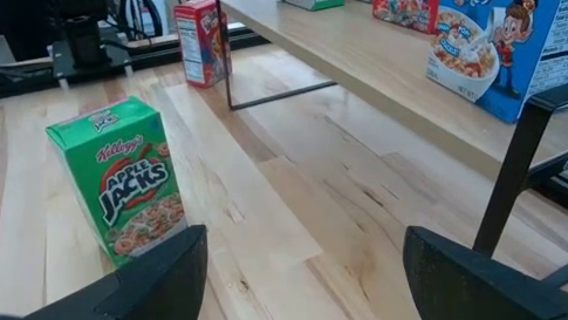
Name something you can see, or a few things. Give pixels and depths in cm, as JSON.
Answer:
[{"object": "shelf", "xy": [385, 72], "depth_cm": 26.2}, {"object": "loose green box", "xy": [125, 178], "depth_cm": 28.3}]

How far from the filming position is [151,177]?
0.982ft

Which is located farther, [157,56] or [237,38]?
[237,38]

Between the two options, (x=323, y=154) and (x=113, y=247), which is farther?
(x=323, y=154)

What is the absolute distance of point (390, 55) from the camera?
0.286 meters

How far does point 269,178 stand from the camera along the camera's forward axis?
412 millimetres

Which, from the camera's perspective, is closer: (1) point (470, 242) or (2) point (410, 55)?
(2) point (410, 55)

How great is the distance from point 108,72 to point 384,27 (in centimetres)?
50.5

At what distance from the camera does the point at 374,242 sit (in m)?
0.333

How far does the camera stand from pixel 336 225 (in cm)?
35.0

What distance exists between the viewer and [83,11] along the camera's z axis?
0.606 metres

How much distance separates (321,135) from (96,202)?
28.7 cm

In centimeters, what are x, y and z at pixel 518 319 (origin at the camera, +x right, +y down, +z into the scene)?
(3.9, 2.7, 6.3)

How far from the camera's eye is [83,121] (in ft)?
0.883

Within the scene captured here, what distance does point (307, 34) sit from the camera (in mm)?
336

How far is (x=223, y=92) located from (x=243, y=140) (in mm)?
152

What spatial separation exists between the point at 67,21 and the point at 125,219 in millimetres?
467

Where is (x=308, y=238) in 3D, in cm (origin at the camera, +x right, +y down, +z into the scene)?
(2.2, 7.0, 33.7)
